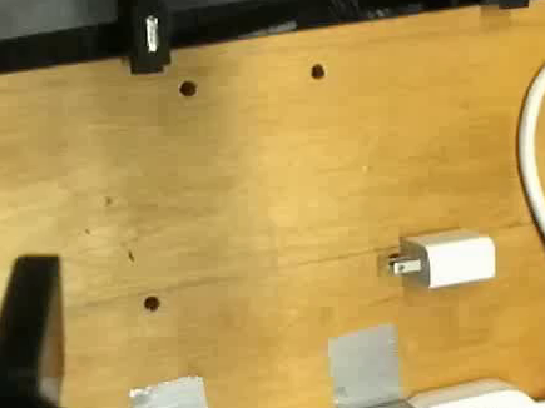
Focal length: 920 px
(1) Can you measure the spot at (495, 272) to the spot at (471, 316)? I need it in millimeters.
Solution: 43
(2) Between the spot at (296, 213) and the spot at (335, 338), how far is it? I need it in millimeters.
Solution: 87
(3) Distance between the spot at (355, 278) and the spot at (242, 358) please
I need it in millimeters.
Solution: 89
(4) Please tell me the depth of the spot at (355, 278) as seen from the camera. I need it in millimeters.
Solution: 597
